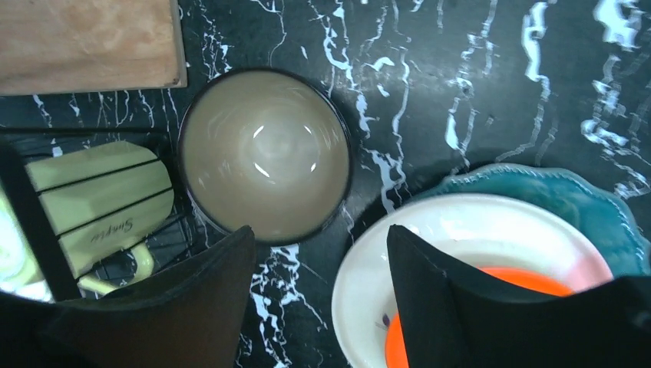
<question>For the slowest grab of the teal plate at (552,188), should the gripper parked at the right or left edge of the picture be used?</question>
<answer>left</answer>
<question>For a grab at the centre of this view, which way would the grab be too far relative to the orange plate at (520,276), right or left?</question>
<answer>left</answer>
